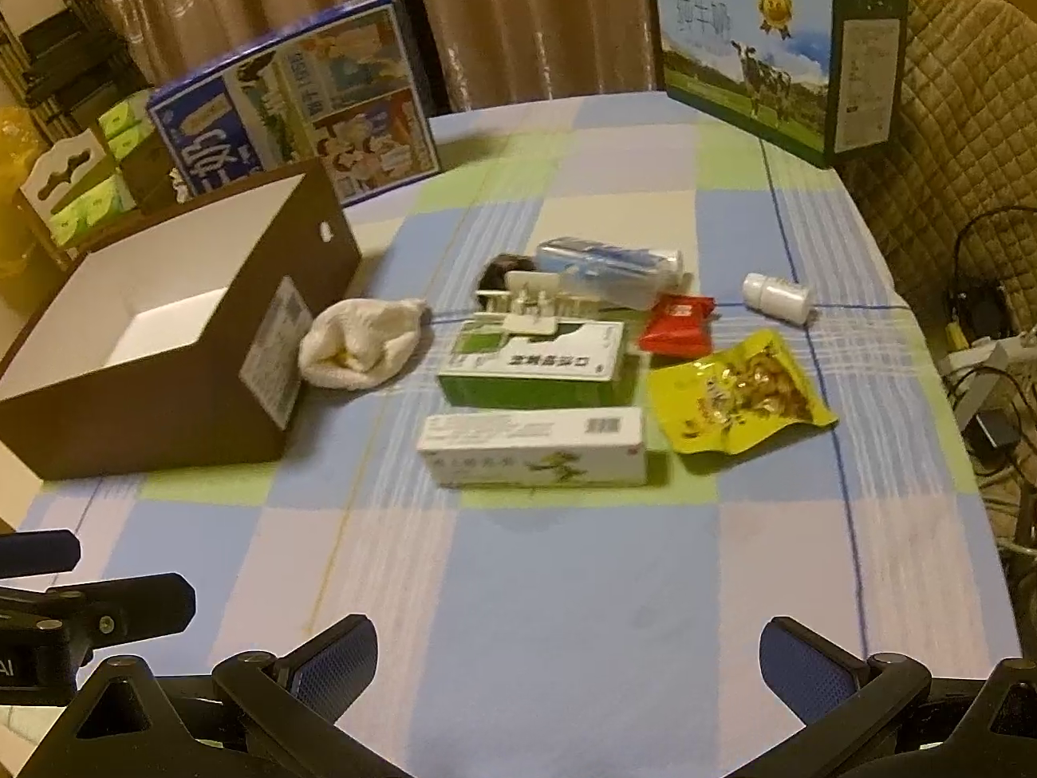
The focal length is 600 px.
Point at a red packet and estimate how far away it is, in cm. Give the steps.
Position in the image: (677, 325)
Endpoints: (645, 325), (709, 329)
Span in pixels = √((709 - 645)² + (329 - 325)²) = 64 px
Real span ≈ 4.3 cm
Depth = focal length × real span / span in pixels = 600 × 4.3 / 64 = 40.3 cm
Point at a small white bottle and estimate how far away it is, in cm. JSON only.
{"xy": [776, 294], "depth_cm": 39.1}
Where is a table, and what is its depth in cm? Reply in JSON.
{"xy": [569, 565], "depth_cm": 31.7}
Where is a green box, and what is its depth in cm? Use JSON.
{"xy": [530, 366], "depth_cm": 36.7}
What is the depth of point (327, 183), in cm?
44.9
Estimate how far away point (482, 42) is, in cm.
132.3
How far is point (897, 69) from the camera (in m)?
0.444
